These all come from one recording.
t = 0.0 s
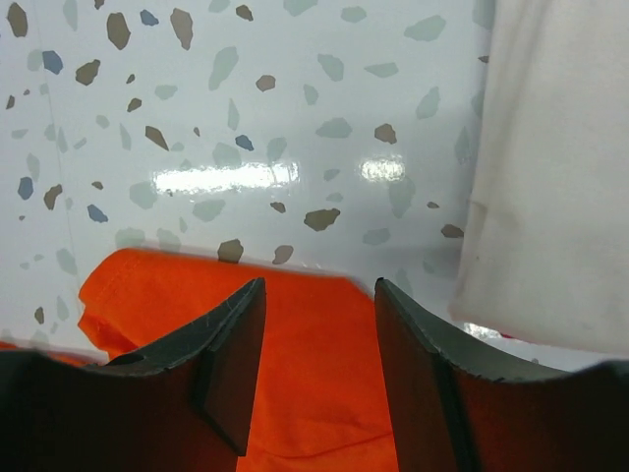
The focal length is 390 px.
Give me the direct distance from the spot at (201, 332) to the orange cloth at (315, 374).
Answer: 13.1 centimetres
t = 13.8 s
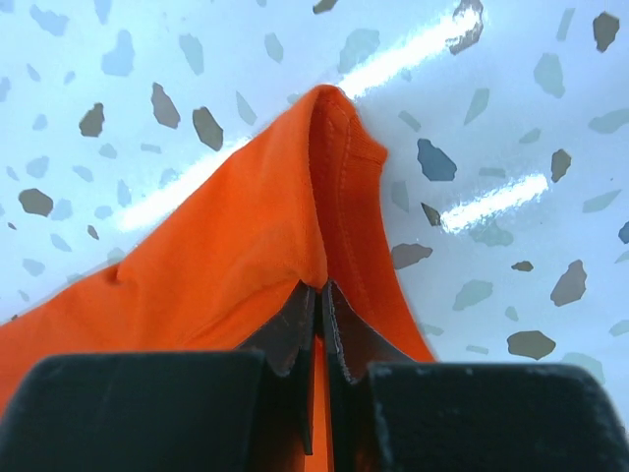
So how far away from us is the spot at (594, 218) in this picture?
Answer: 16.0 centimetres
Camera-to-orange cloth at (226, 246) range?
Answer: 19.1 centimetres
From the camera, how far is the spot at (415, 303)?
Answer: 18.7 centimetres
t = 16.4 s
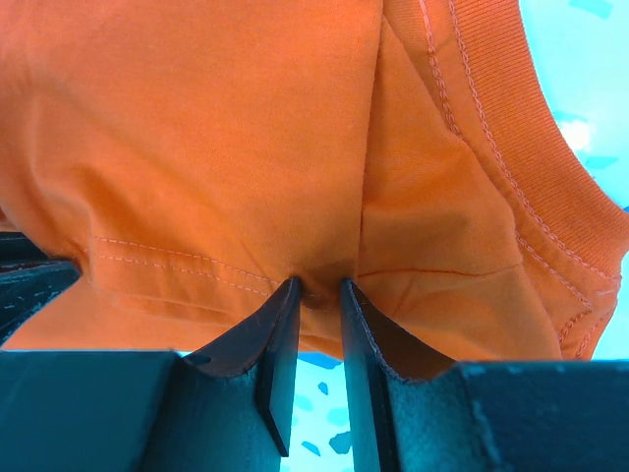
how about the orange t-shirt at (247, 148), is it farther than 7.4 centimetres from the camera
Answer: Yes
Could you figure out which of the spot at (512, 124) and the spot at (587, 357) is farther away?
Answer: The spot at (587, 357)
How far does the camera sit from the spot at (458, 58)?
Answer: 10.9 centimetres
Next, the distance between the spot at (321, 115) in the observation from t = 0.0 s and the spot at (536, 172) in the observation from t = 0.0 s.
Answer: 10.3 centimetres
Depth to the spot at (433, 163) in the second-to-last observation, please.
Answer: 16.5 centimetres
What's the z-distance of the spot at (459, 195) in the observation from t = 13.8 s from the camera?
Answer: 16.7 centimetres
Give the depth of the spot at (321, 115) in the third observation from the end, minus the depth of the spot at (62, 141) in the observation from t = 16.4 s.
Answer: 4.4 centimetres
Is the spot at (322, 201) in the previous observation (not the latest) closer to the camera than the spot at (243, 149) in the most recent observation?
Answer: No
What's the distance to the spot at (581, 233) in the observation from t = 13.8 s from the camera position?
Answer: 16.3 centimetres
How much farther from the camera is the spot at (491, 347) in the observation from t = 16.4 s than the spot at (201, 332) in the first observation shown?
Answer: 5.0 centimetres
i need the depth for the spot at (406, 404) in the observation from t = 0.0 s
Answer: 9.4 centimetres
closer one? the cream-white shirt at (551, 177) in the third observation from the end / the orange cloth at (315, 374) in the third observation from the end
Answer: The cream-white shirt
